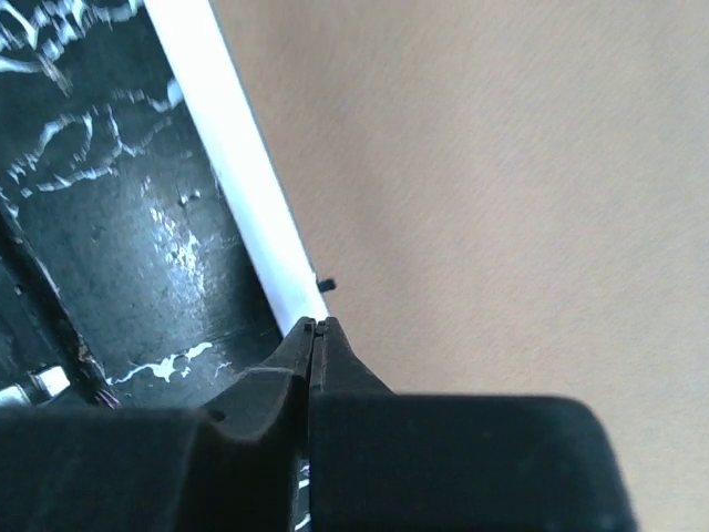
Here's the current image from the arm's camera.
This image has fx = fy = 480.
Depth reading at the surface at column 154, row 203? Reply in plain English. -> The depth is 0.178 metres.
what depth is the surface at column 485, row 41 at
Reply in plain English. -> Somewhere near 0.170 metres.
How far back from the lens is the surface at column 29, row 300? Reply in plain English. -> About 0.180 metres.
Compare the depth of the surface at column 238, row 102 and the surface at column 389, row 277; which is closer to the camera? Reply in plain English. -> It looks like the surface at column 238, row 102 is nearer.
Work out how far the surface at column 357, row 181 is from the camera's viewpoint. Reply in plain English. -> Around 0.174 metres.
